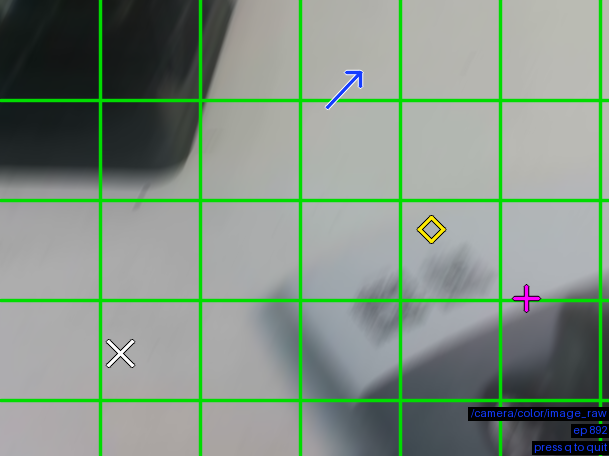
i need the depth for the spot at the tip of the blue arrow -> approx. 40.6cm
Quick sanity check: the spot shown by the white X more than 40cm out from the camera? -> no
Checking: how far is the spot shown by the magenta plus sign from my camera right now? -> approx. 27.0cm
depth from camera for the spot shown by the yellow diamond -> approx. 30.0cm
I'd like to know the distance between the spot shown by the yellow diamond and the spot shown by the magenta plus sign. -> approx. 4.7cm
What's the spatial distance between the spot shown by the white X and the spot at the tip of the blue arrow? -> approx. 20.1cm
